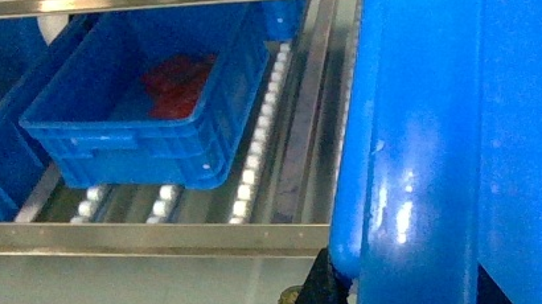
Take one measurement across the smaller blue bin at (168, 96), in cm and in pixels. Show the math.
Real span ≈ 37.6 cm
Opposite edges: (38, 96), (254, 96)
Apparent span = 254 − 38 = 216 px
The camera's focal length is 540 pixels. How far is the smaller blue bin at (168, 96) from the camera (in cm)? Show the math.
Distance = focal length × real span ÷ apparent span = 540 × 37.6 ÷ 216 = 94.0 cm
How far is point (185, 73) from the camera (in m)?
1.133
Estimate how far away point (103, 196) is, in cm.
97.0
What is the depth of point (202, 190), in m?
0.950
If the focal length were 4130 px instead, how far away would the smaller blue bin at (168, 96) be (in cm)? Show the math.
Distance = focal length × real span ÷ apparent span = 4130 × 37.6 ÷ 216 = 718.9 cm
